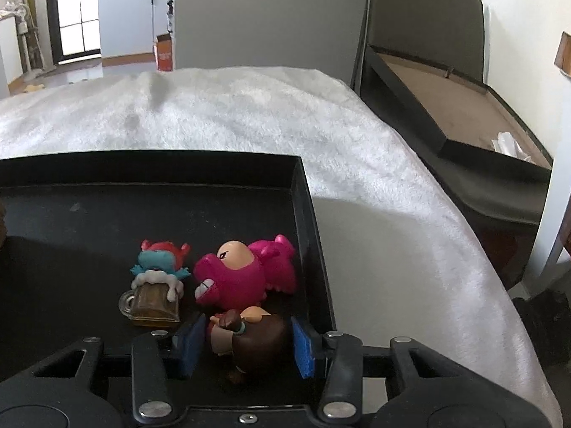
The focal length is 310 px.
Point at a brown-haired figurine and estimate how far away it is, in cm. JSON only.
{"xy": [255, 335], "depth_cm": 11.7}
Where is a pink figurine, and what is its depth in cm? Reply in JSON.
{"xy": [236, 277], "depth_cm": 15.0}
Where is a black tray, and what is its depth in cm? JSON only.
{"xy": [79, 212], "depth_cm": 21.2}
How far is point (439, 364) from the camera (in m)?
0.069
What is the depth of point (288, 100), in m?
0.392
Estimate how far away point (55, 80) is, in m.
1.881
